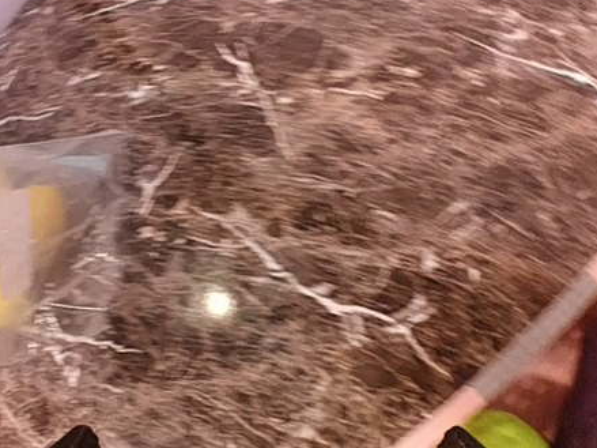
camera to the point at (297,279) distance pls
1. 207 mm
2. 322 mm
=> 2. 322 mm
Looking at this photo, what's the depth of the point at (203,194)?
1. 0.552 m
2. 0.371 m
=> 2. 0.371 m
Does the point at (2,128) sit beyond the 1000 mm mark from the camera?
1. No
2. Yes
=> 1. No
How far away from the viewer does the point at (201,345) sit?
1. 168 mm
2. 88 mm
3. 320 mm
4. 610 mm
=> 3. 320 mm
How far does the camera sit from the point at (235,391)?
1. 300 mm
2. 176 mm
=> 1. 300 mm
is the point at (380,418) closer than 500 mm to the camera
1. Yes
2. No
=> 1. Yes
